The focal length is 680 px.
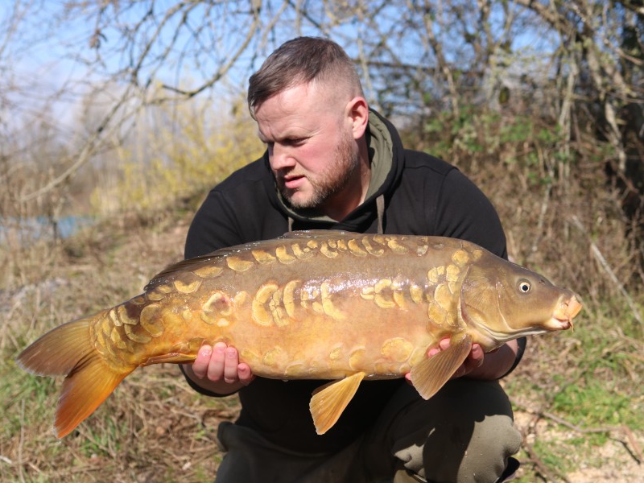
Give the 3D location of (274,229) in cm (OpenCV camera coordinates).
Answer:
(-14, -4, 203)

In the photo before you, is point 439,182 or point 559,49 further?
point 559,49

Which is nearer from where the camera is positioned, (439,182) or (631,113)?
(439,182)

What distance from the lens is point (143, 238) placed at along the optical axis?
5.22 metres

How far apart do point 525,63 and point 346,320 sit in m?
3.63

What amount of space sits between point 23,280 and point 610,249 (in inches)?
131

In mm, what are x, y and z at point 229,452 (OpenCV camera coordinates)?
(-297, 674, 2157)

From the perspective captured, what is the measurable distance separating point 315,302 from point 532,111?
3.66 m

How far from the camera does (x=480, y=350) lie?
1546mm

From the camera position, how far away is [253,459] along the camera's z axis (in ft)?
6.85

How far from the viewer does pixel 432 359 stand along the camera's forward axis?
1.49m

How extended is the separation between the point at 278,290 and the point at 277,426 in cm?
72

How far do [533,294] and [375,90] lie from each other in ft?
13.8

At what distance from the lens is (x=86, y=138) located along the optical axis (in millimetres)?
5091

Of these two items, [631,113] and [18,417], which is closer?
[18,417]

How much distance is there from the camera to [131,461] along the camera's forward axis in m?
2.49

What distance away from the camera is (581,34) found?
4295mm

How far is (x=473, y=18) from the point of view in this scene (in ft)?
17.0

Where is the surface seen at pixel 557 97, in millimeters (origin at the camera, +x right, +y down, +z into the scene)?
(1568, -957, 4529)

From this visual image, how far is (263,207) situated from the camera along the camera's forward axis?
6.70 feet

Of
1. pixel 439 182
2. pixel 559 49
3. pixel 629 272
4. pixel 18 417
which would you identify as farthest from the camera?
pixel 559 49

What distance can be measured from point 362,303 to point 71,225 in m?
5.45

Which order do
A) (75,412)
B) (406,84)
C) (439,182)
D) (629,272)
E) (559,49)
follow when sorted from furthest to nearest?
1. (406,84)
2. (559,49)
3. (629,272)
4. (439,182)
5. (75,412)
